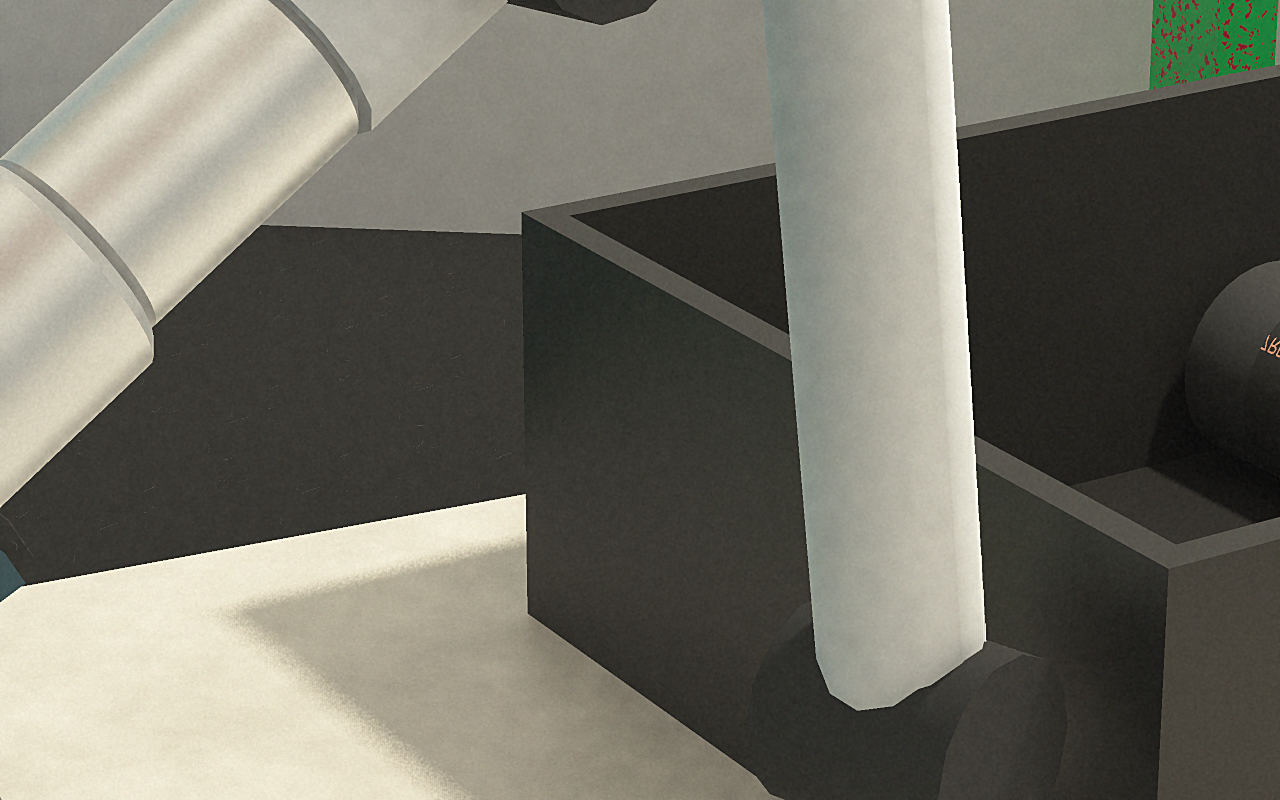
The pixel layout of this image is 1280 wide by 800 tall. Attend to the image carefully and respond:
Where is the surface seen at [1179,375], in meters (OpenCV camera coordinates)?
(0.234, -0.011, 1.719)

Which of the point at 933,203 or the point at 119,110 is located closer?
the point at 119,110

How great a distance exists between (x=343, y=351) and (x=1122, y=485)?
217.5 centimetres

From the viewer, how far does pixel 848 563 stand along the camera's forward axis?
1.199 metres

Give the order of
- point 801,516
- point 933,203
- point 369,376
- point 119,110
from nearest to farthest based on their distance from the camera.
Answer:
1. point 119,110
2. point 933,203
3. point 801,516
4. point 369,376

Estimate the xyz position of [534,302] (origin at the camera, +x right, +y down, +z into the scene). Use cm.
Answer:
(-4.1, -3.8, 153.5)

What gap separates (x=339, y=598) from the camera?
1.606 meters

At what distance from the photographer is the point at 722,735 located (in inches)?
57.99

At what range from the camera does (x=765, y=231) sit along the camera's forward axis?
1.577m

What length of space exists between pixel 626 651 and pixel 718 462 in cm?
12.1

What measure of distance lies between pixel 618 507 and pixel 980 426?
8.76 inches

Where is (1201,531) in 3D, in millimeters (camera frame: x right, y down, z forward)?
(235, 55, 1659)

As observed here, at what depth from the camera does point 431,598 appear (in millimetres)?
1606

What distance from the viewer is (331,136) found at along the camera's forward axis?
88.2 centimetres

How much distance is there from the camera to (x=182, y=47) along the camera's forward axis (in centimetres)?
86.8

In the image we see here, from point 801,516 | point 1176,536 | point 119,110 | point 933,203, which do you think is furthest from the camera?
point 1176,536

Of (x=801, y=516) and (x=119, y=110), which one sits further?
(x=801, y=516)

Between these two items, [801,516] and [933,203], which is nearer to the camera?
[933,203]

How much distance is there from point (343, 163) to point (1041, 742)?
294.9cm

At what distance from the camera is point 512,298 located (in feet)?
12.995

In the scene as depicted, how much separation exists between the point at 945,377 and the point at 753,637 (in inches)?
11.26

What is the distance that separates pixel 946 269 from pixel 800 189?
50 mm

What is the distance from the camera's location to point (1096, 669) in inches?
49.40
